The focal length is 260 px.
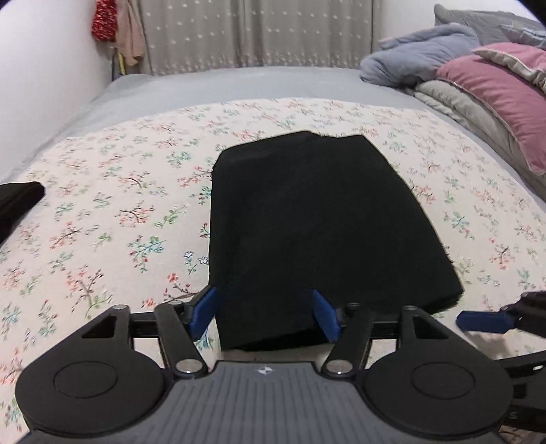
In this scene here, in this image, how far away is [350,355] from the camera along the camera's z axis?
2.57 inches

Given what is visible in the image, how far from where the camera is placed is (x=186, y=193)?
0.992 ft

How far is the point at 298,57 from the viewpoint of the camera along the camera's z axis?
182.3 centimetres

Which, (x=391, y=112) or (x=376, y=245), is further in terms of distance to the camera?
(x=391, y=112)

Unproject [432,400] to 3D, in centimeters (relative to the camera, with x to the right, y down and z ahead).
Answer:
(3.9, 3.9, 4.1)

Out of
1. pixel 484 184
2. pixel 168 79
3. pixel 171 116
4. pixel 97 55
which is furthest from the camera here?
pixel 97 55

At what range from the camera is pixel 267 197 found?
0.248m

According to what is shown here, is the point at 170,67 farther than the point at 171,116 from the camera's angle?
Yes

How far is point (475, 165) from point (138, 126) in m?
0.718

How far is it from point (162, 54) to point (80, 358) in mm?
2472

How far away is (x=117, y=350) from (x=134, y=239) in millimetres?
213

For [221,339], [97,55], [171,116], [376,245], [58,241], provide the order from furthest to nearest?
[97,55] > [171,116] > [58,241] > [376,245] > [221,339]

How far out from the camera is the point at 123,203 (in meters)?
0.297

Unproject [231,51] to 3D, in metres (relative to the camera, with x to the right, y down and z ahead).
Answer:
(-0.298, -1.558, 1.760)

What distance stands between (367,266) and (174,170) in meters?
0.287

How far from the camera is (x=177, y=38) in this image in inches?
64.13

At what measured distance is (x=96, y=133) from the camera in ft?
1.680

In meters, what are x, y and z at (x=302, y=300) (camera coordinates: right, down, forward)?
(0.025, 0.045, 0.170)

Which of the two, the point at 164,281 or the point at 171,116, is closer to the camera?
the point at 164,281

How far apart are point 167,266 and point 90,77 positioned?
7.351 feet

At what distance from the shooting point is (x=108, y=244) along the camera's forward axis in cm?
24.5

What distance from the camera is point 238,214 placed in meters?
0.230

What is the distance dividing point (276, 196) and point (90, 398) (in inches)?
9.00
